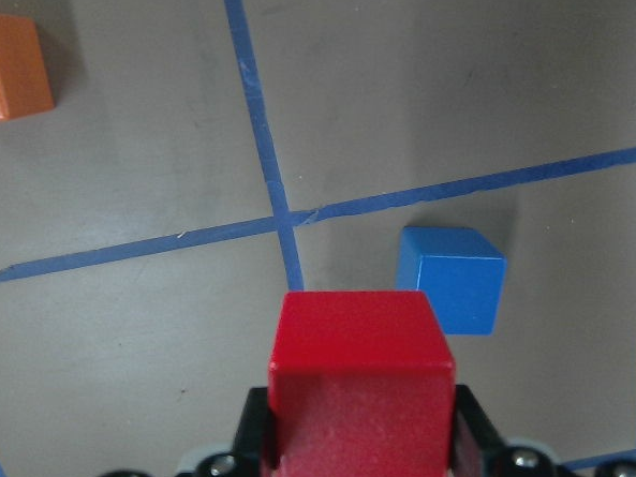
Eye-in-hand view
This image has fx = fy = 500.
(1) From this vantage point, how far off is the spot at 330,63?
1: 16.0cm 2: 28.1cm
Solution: 2
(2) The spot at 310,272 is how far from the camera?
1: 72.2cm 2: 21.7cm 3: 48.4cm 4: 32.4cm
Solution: 4
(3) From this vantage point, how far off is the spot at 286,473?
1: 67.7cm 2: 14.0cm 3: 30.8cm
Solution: 2
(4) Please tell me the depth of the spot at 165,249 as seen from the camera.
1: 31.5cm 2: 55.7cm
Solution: 1
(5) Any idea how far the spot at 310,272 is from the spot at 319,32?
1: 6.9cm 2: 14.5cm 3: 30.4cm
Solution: 2
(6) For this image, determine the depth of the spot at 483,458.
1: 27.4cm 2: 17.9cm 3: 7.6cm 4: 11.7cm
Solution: 4
